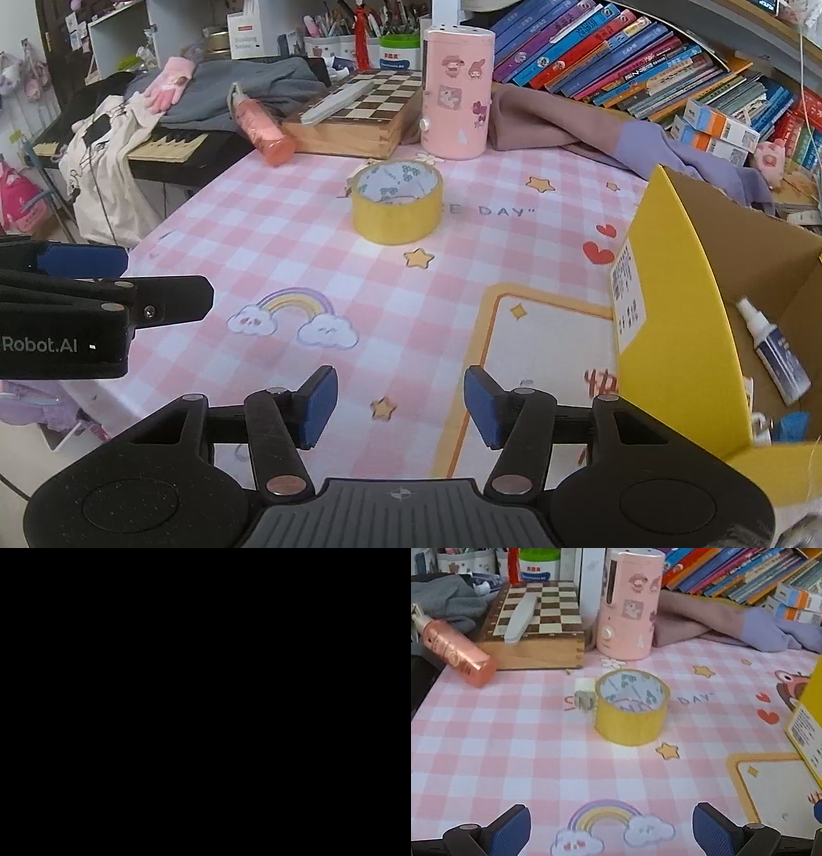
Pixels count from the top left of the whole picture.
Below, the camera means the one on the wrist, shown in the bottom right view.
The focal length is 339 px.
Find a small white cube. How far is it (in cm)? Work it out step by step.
Position in the image: (584, 687)
Endpoints: (584, 711), (585, 678)
Apparent span = sqrt((585 - 584)**2 + (711 - 678)**2) = 33 px
Physical span ~ 3.8 cm
Depth = focal length * physical span / apparent span = 339 * 3.8 / 33 = 39.0 cm
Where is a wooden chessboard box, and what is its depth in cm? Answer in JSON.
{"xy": [539, 624], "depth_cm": 44.1}
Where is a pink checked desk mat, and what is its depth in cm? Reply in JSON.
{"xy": [503, 751], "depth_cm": 31.8}
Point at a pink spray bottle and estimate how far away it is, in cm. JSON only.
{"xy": [455, 647], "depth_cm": 36.7}
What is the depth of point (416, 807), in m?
0.252
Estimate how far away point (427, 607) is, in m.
0.405
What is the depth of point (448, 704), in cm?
36.1
